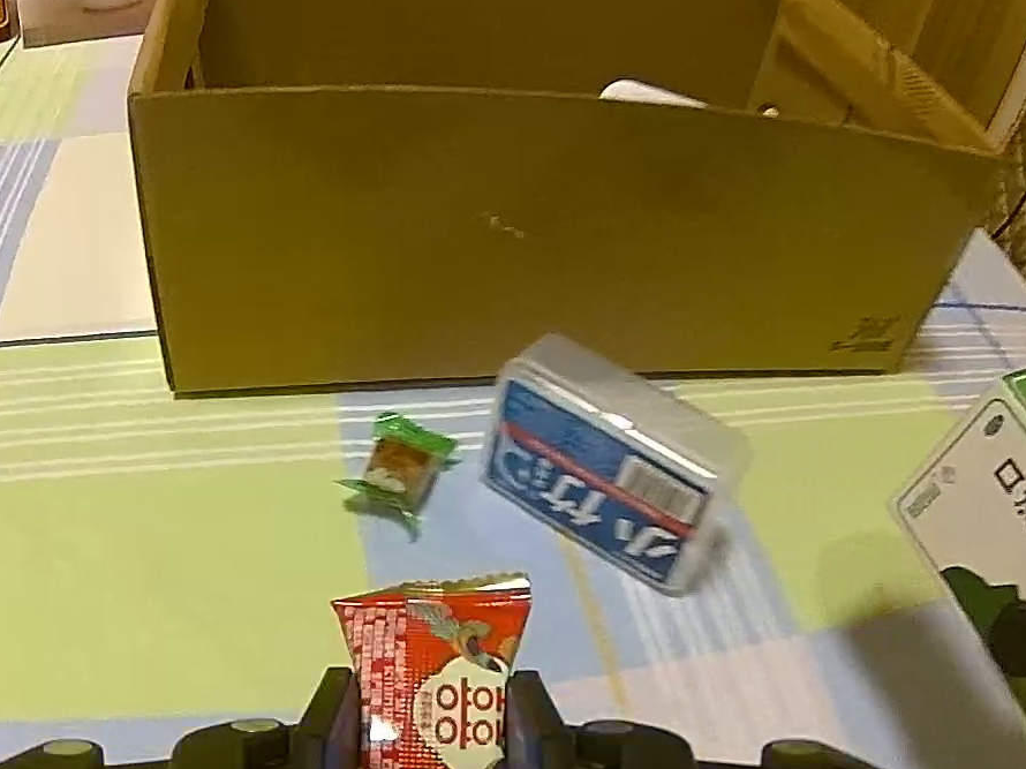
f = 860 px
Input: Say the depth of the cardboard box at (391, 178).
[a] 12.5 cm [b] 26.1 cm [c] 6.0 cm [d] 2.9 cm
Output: b
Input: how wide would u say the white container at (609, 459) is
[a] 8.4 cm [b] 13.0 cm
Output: a
